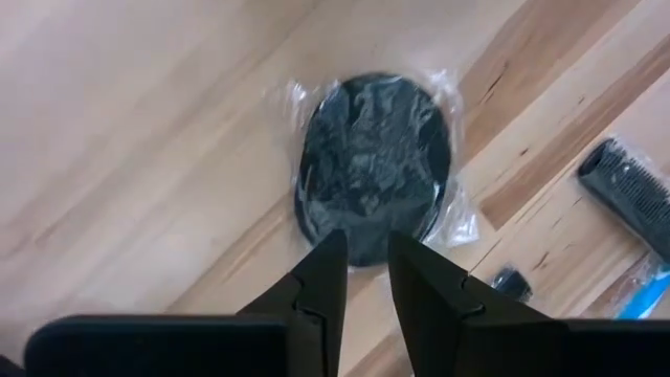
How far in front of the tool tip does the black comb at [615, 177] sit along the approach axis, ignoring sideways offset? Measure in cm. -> 8.9 centimeters
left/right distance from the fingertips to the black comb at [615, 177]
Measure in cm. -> Right 15.0 centimeters
